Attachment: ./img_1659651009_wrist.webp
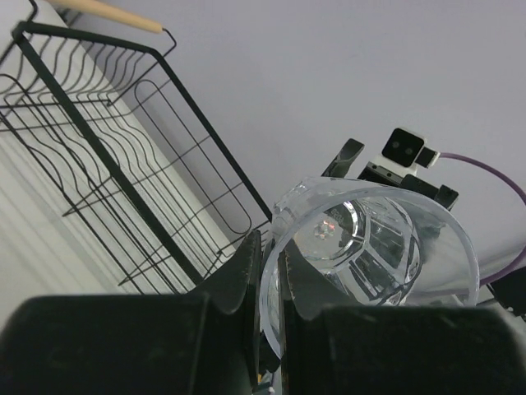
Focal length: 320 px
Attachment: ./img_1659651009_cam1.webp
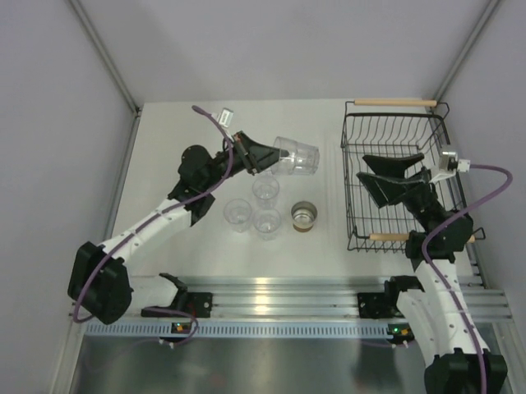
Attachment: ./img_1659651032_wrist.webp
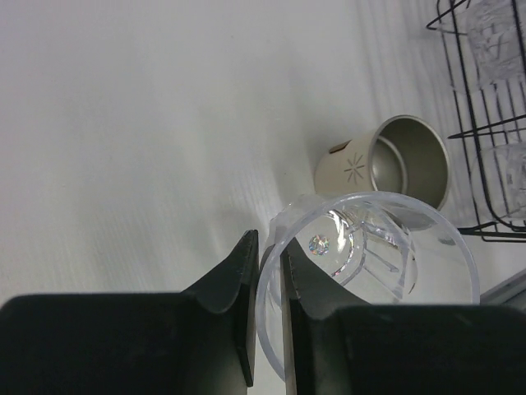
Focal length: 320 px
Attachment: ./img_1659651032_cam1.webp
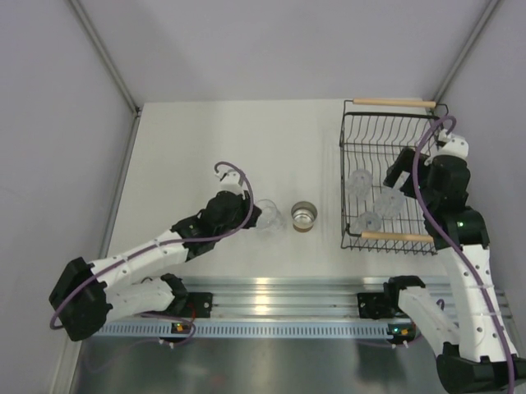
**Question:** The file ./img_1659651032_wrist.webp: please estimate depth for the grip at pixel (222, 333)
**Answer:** roughly 0.051m

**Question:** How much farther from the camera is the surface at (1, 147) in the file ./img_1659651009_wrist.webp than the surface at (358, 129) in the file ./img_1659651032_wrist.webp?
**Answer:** 0.102m

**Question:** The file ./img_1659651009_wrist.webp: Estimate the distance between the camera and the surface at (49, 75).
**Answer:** roughly 0.344m

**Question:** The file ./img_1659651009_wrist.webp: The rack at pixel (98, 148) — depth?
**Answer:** roughly 0.356m

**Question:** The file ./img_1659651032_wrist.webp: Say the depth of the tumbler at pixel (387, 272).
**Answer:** roughly 0.156m

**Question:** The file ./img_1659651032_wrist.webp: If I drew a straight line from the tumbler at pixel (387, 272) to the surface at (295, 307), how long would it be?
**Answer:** roughly 0.106m

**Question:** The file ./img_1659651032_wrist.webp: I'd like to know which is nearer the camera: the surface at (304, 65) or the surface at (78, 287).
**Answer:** the surface at (78, 287)

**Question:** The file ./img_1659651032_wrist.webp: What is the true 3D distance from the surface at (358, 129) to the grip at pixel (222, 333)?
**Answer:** roughly 0.294m

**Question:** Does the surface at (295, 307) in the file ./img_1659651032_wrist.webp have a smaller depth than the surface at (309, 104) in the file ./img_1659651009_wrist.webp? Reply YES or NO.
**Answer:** YES

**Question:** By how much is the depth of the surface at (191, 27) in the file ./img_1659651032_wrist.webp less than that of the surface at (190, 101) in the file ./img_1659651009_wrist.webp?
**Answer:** 0.371m

